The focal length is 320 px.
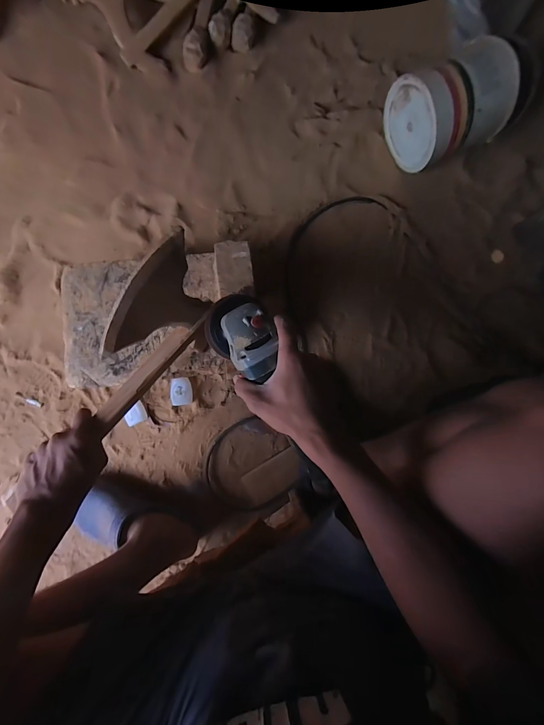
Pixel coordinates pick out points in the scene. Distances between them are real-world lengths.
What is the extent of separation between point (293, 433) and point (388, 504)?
11.8 centimetres

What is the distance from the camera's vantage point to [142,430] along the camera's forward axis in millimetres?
674

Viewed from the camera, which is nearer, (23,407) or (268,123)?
(23,407)

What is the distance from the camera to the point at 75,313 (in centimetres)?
52.8

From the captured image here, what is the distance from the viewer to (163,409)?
678 mm

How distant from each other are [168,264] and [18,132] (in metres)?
0.687

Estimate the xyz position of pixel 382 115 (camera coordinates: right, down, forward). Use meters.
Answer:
(0.250, -0.559, 0.718)

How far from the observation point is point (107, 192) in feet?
2.277

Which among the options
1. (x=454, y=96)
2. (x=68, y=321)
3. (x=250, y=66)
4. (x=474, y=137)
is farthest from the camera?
(x=250, y=66)

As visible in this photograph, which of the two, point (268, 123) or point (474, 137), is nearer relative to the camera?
point (474, 137)

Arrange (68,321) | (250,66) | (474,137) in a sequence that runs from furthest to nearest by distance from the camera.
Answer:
(250,66)
(474,137)
(68,321)

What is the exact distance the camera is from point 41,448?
1.299 feet

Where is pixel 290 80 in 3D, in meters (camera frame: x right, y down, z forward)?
(0.044, -0.652, 0.732)

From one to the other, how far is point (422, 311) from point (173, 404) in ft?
1.997

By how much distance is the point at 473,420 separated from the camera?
333 mm

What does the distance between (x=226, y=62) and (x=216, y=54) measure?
2.5cm

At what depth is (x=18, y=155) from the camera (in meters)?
0.679

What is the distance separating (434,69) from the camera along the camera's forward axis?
0.597 metres

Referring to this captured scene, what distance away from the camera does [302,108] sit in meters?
0.736

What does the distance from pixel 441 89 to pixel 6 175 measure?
89.0 cm

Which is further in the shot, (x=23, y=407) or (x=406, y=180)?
(x=406, y=180)

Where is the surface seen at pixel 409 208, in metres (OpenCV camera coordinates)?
(0.323, -0.362, 0.745)

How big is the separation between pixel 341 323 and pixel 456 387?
29.2 centimetres
